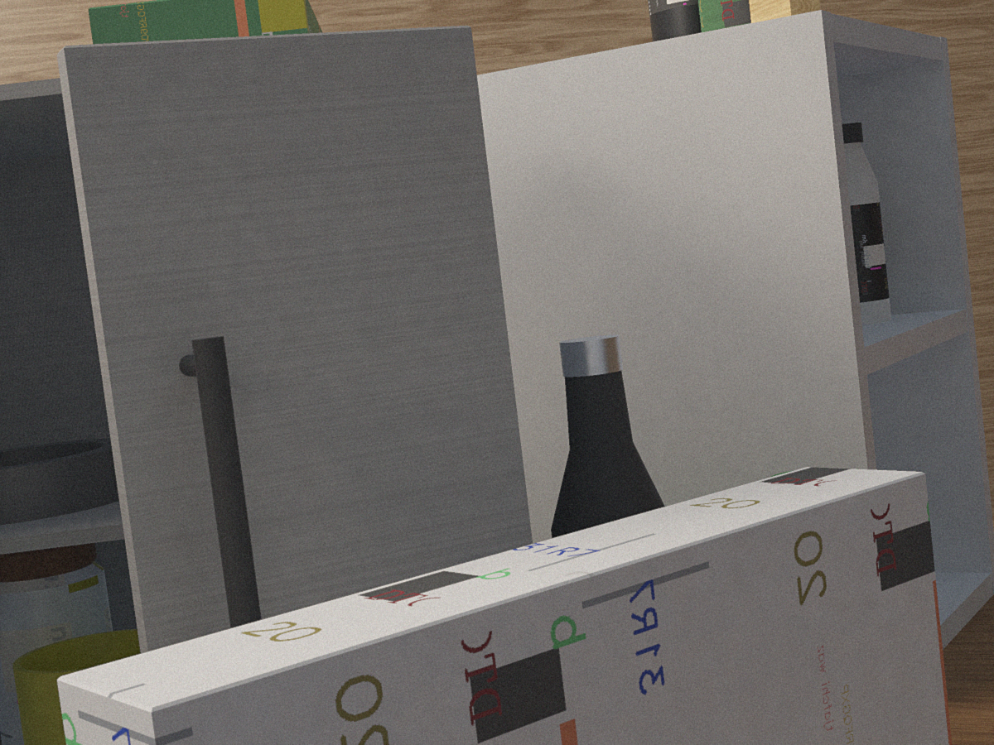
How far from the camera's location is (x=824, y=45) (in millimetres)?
836

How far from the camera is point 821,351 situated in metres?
0.86

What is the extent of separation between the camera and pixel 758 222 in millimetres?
868

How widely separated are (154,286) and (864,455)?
1.481 feet

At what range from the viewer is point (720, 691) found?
465mm

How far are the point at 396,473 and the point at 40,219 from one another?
0.37 metres

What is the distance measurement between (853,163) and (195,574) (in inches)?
24.25

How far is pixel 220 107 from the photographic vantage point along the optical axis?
22.10 inches

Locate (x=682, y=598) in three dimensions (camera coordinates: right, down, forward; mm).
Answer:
(55, 67, 456)

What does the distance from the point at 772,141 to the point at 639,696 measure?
483 millimetres

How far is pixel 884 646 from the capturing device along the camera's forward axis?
0.52 meters

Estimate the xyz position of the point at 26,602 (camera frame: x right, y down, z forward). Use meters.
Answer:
(-0.236, 0.115, 0.772)

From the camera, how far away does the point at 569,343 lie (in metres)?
0.75

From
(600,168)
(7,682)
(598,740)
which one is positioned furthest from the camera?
(600,168)

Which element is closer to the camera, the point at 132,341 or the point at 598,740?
the point at 598,740

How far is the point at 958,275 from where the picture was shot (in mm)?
1062

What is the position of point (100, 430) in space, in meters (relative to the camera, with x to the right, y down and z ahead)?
(-0.226, 0.033, 0.879)

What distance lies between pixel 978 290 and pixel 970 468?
11.091 feet

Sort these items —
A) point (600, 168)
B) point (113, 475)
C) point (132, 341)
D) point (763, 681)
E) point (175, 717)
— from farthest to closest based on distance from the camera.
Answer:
point (600, 168)
point (113, 475)
point (132, 341)
point (763, 681)
point (175, 717)

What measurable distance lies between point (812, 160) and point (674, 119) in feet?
0.28

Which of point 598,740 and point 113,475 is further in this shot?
point 113,475

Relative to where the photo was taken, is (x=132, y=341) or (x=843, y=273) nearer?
(x=132, y=341)

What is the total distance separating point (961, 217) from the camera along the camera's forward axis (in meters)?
1.06
